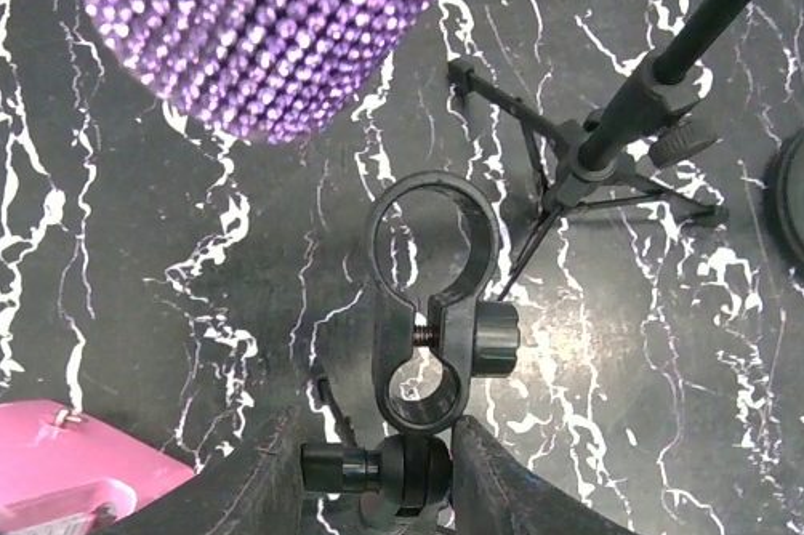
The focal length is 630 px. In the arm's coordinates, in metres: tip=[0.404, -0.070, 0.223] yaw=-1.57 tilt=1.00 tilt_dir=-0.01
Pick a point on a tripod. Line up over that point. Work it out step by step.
Tripod: at (655, 101)
Going straight down, the gripper lands at: (372, 428)
Offset right in the image ≈ 0.093 m
Offset up in the image ≈ 0.109 m
Image right, in the arm's axes = (cos(yaw), sin(yaw)) = (cos(-1.57), sin(-1.57)) = (0.001, -1.000)
Image up, in the arm's axes = (-sin(yaw), cos(yaw)) = (1.000, 0.001)
Move = offset right · image right + offset up · image up = 0.093 · (0.001, -1.000) + 0.109 · (1.000, 0.001) = (0.109, -0.093) m
Goal = tip + move = (0.404, -0.070) + (0.109, -0.093) = (0.513, -0.163) m
Length of the move = √(0.109² + (-0.093)²) = 0.143 m
Lined up before the move (within 0.02 m)? 0.143 ≥ 0.02, so no
